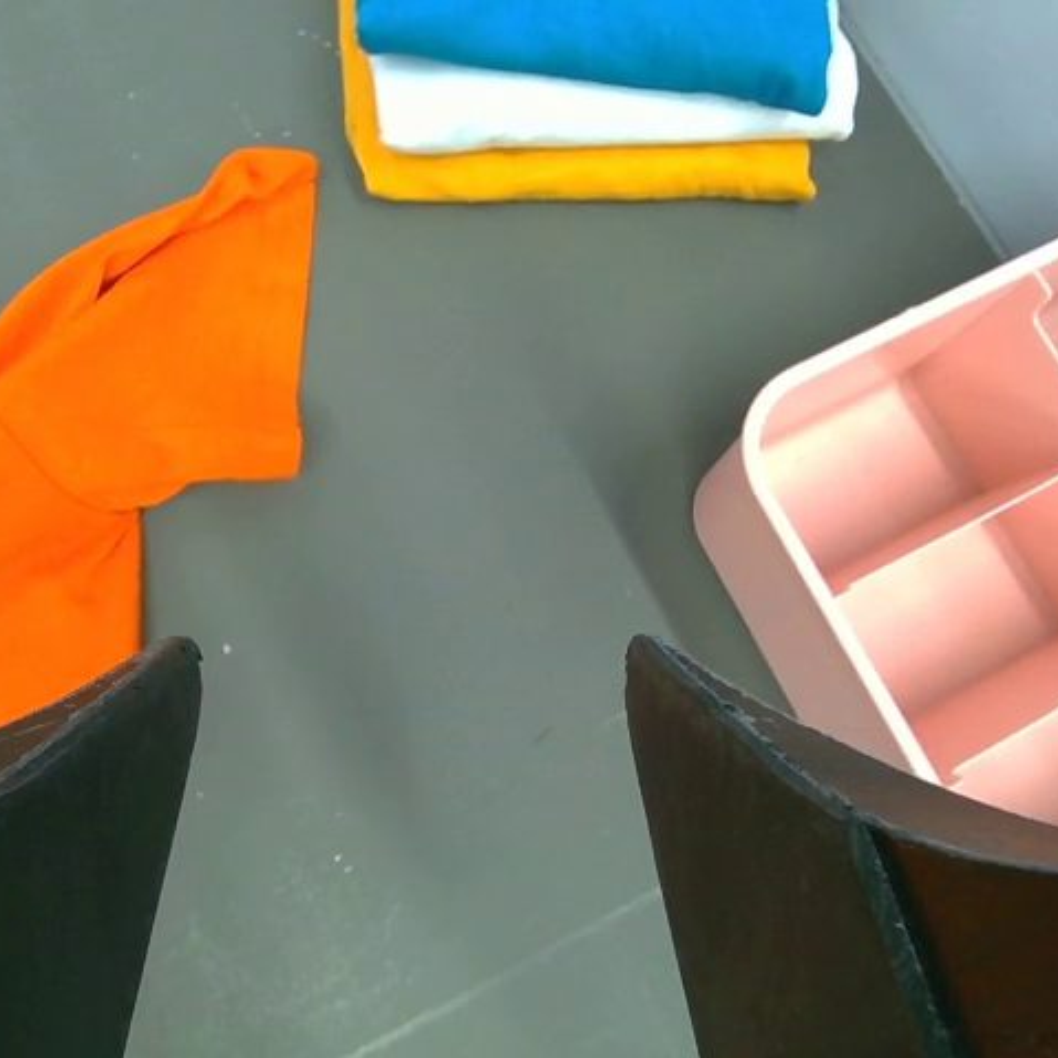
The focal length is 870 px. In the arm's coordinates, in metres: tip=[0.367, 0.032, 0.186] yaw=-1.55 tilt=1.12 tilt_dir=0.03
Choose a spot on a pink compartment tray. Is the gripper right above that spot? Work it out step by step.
Pink compartment tray: at (847, 517)
Spot straight below the gripper: (422, 706)
Error right in the picture ≈ 0.161 m
Error up in the picture ≈ 0.071 m
Picture right, in the arm's axes = (cos(yaw), sin(yaw)) = (cos(-1.55), sin(-1.55)) = (0.021, -1.000)
Picture up, in the arm's axes = (-sin(yaw), cos(yaw)) = (1.000, 0.021)
Move = error right * picture right + error up * picture up = 0.161 * (0.021, -1.000) + 0.071 * (1.000, 0.021) = (0.074, -0.160) m
New position = tip + move = (0.367, 0.032) + (0.074, -0.160) = (0.441, -0.128) m
Length of the move = sqrt(0.074^2 + (-0.160)^2) = 0.176 m
Lined up (within 0.02 m)? 0.176 >= 0.02, so no
